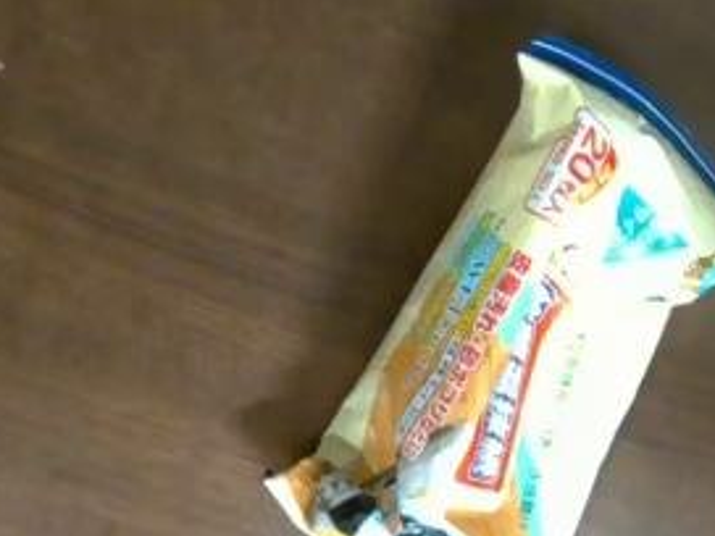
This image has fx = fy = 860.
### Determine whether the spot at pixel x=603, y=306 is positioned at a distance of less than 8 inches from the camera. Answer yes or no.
No

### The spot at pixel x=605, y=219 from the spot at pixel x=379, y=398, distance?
4.1 inches

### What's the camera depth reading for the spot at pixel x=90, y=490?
12.7 inches

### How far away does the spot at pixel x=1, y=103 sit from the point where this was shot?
12.1 inches

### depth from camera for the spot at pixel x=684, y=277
12.6 inches

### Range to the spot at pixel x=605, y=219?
12.3 inches

